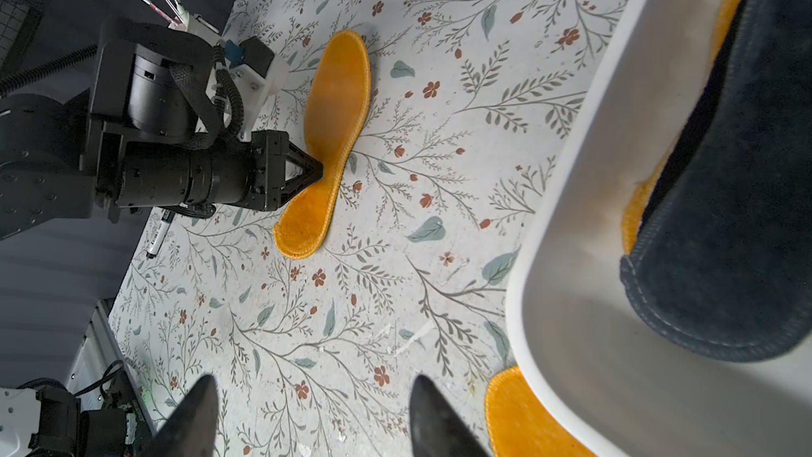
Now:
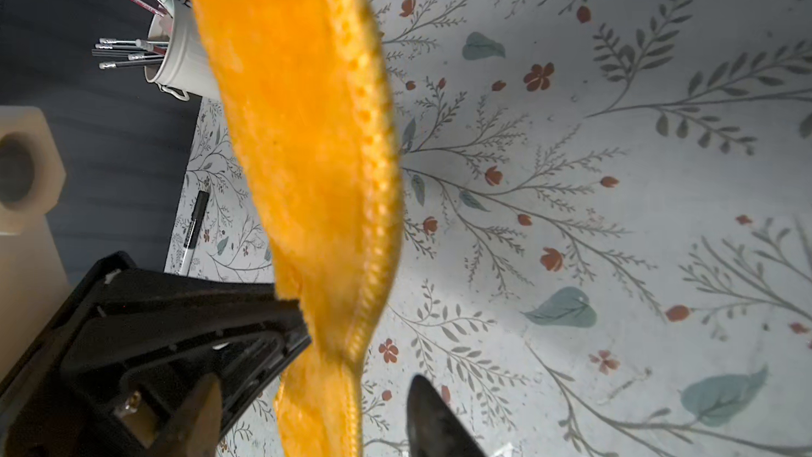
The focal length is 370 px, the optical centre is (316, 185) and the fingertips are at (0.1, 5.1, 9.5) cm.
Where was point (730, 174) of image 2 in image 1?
[515, 143]
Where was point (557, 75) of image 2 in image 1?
[441, 88]
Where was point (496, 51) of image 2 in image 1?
[410, 73]
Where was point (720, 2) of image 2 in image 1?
[520, 51]
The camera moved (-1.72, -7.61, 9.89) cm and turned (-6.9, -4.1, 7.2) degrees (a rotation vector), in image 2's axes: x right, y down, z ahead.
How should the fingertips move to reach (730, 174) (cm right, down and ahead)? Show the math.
In image 1: (515, 143)
Lens distortion: small
Corrected for the turn = (515, 143) rotated by (6.9, 4.1, -7.2) degrees = (546, 66)
Disparity in x = 546 − 730 = -184 px
Pixels from centre = 546 − 316 = 230 px
Depth = (focal length × move right − pixels from centre × move ahead) ÷ disparity = (370 × (-1.72) − 230 × 9.89) ÷ (-184) = (-636.4 − 2274.7) ÷ (-184) = -2911.1 ÷ (-184) = 15.8 cm
Right of the camera = (x − centre x) × depth ÷ focal length = (730 − 316) × 15.8 ÷ 370 = 17.7 cm
Down from the camera = (y − centre y) × depth ÷ focal length = (174 − 185) × 15.8 ÷ 370 = -0.5 cm
From the fingertips = (right, down, depth) − fingertips = (17.7, -0.5, 15.8) − (0.1, 5.1, 9.5) = (17.6, -5.6, 6.3) cm
Would the fingertips close on that exact spot? no
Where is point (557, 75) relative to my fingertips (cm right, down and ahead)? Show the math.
In image 1: (441, 88)
Lens distortion: small
Corrected for the turn = (441, 88) rotated by (6.9, 4.1, -7.2) degrees = (460, 17)
Disparity in x = 460 − 557 = -97 px
Pixels from centre = 460 − 316 = 144 px
Depth = (focal length × move right − pixels from centre × move ahead) ÷ disparity = (370 × (-1.72) − 144 × 9.89) ÷ (-97) = (-636.4 − 1424.16) ÷ (-97) = -2060.56 ÷ (-97) = 21.2 cm
Right of the camera ≈ 13.9 cm
Down from the camera ≈ -5.9 cm
From the fingertips = (right, down, depth) − fingertips = (13.9, -5.9, 21.2) − (0.1, 5.1, 9.5) = (13.8, -11.0, 11.7) cm
Would the fingertips close on that exact spot? no
